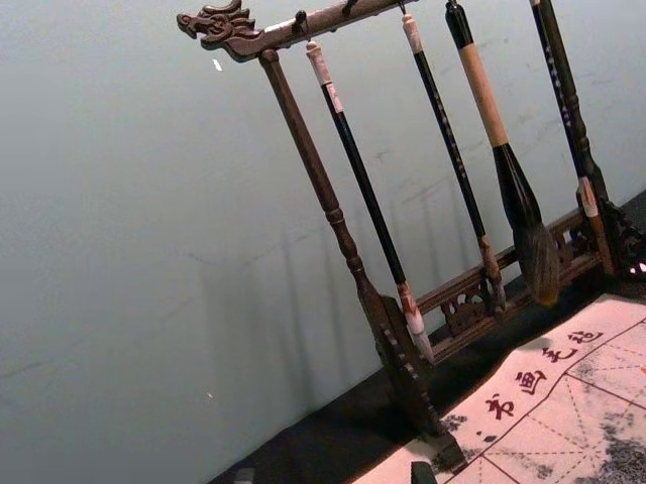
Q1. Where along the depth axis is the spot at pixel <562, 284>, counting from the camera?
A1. Approximately 29.2 cm

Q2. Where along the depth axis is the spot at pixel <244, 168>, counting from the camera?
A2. Approximately 35.7 cm

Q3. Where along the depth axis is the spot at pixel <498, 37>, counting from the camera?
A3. Approximately 44.0 cm

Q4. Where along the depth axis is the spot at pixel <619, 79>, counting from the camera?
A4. Approximately 50.2 cm

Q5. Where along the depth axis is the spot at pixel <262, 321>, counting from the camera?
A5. Approximately 38.7 cm

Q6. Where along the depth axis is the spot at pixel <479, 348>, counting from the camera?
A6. Approximately 29.0 cm

